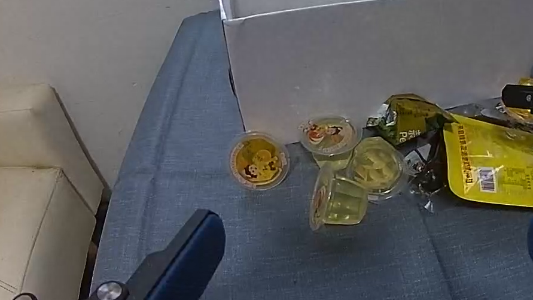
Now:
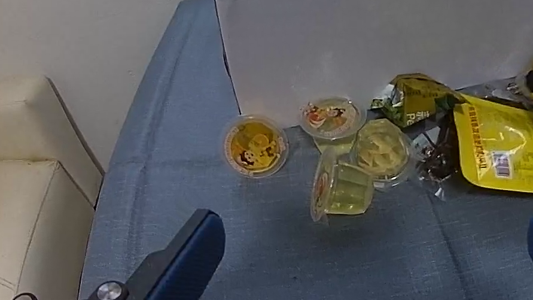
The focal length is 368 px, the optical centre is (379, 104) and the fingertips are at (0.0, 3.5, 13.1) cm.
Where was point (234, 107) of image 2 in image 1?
[239, 124]
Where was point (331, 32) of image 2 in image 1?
[330, 55]
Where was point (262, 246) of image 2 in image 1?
[266, 253]
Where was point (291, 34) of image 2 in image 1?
[293, 58]
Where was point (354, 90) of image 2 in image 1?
[351, 109]
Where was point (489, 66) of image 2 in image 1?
[480, 86]
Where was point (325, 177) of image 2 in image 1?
[323, 190]
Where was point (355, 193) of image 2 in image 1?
[351, 205]
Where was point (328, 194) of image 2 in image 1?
[326, 206]
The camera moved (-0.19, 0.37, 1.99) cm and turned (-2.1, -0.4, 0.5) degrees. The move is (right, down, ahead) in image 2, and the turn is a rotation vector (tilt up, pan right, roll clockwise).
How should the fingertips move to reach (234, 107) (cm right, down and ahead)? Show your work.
Match in image 1: (239, 124)
Lens distortion: small
With the camera's turn undone = (239, 124) rotated by (2.1, 0.4, -0.5) degrees = (242, 112)
Disparity in x = 242 - 234 = 8 px, too small to triangulate
Depth ≈ 29.2 cm
Right of the camera ≈ -12.2 cm
Down from the camera ≈ 0.3 cm
From the fingertips = (right, down, depth) - fingertips = (-12.2, 0.3, 29.2) - (0.0, 3.5, 13.1) = (-12.2, -3.2, 16.1) cm
Between the fingers? no
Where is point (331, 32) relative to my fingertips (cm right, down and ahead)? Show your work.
Match in image 1: (330, 55)
Lens distortion: too large to triangulate
Depth ≈ 23.7 cm
Right of the camera = (x - centre x) × depth / focal length = (331 - 379) × 23.7 / 368 = -3.1 cm
Down from the camera = (y - centre y) × depth / focal length = (32 - 104) × 23.7 / 368 = -4.6 cm
From the fingertips = (right, down, depth) - fingertips = (-3.1, -4.6, 23.7) - (0.0, 3.5, 13.1) = (-3.1, -8.1, 10.6) cm
Between the fingers? no
